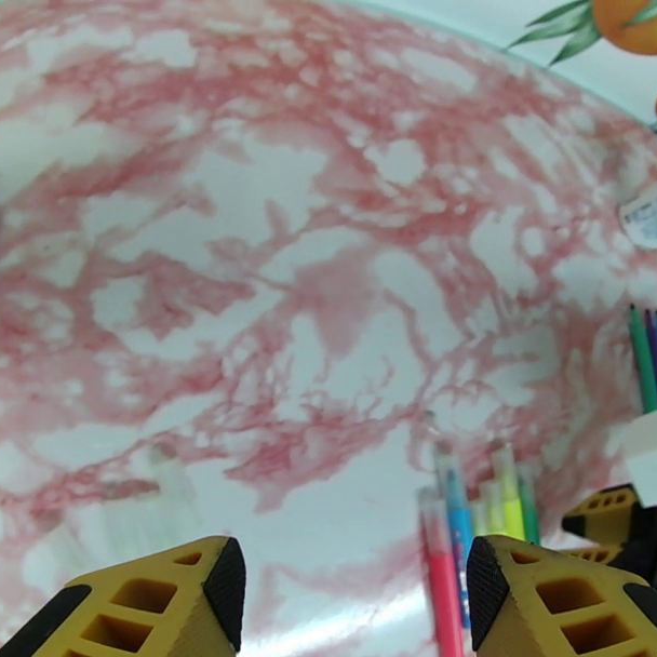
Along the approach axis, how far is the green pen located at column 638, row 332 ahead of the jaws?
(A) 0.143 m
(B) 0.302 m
(B) 0.302 m
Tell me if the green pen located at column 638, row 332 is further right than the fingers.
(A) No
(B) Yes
(B) Yes
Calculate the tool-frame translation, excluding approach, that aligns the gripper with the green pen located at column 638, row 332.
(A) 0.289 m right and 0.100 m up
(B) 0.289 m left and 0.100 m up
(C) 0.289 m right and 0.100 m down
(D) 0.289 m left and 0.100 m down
(C) 0.289 m right and 0.100 m down
